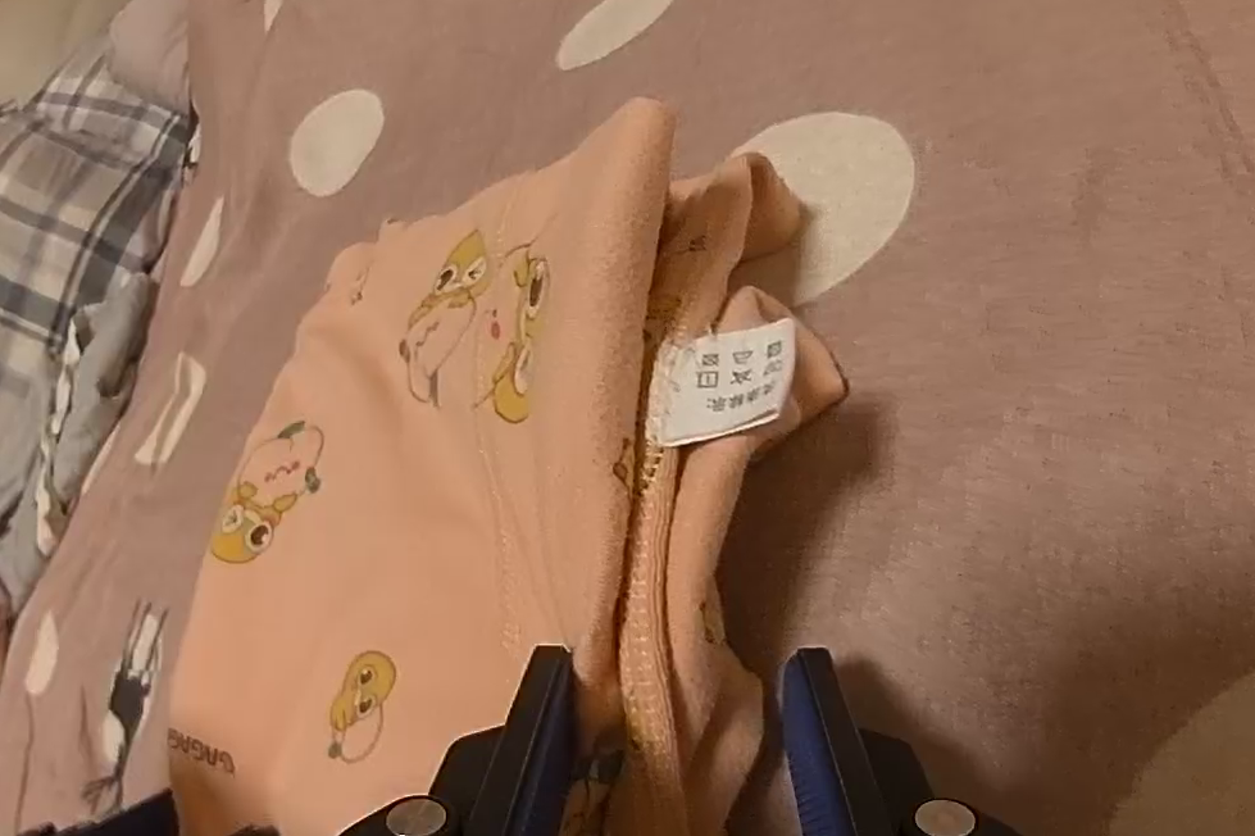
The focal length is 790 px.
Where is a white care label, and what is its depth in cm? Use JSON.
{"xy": [719, 382], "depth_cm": 12.4}
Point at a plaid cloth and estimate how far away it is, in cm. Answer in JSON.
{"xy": [64, 196], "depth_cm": 61.9}
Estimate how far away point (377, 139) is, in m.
0.395
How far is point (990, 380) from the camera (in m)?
0.144
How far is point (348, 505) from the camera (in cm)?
19.2
